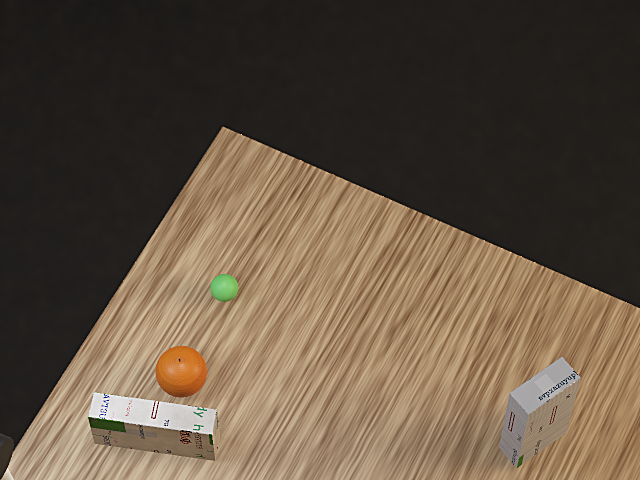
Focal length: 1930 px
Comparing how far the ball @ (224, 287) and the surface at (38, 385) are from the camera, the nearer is the ball @ (224, 287).
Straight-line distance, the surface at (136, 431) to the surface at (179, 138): 143 cm.
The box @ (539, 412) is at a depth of 249 cm.
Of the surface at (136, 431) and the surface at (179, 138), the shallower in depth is the surface at (136, 431).
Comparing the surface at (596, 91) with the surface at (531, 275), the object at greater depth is the surface at (596, 91).
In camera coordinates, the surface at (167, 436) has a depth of 258 cm.
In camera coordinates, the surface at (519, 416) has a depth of 250 cm.
